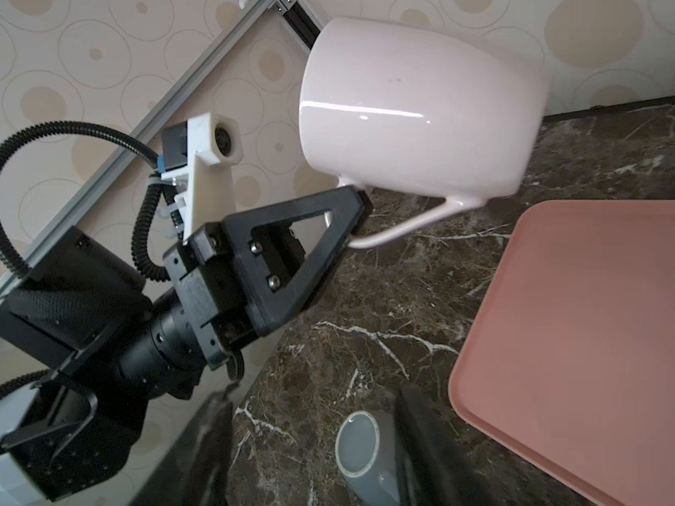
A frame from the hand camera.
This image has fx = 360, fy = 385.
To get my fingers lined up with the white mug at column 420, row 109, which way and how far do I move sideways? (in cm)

Roughly 4.9 cm to the right for the white mug at column 420, row 109.

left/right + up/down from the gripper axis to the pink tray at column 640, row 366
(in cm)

The alignment correction needed for the pink tray at column 640, row 366 in the gripper's frame is 27.8 cm to the right and 16.2 cm down.

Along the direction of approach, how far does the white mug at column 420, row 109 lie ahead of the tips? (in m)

Roughly 0.094 m ahead of the tips.

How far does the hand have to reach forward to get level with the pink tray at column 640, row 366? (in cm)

The pink tray at column 640, row 366 is 14.5 cm ahead.

